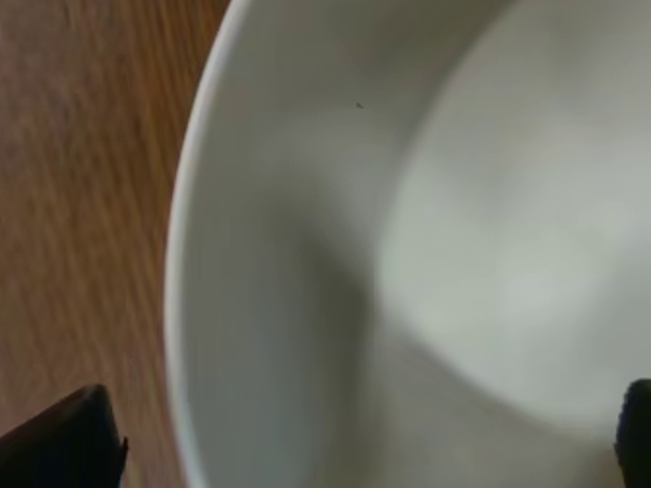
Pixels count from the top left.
* **the white bowl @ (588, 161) left/right of gripper:** right
* **depth of the white bowl:** 0.15 m
